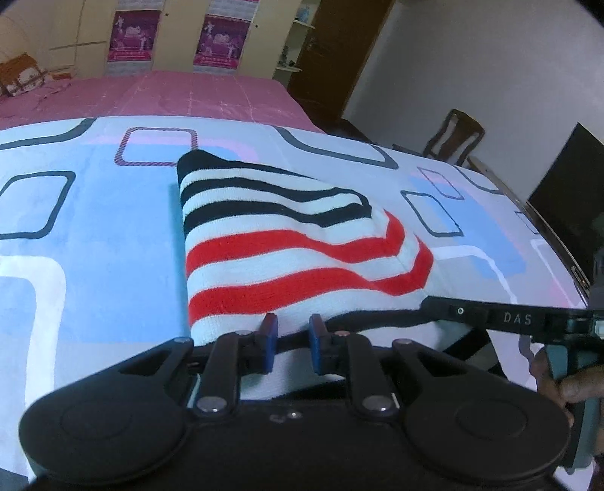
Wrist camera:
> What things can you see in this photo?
A striped knitted item, a patterned sheet, a pink-covered surface, a wooden chair, a door, a dark screen-like panel, two purple posters, a black gripper and a hand holding a tool marked DAS.
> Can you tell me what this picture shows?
A black gripper is in front of a folded knitted item with black, white and red stripes lying on a blue-and-white patterned sheet in a room, while a hand holds another device at the right.
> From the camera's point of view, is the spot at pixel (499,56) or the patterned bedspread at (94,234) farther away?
The spot at pixel (499,56)
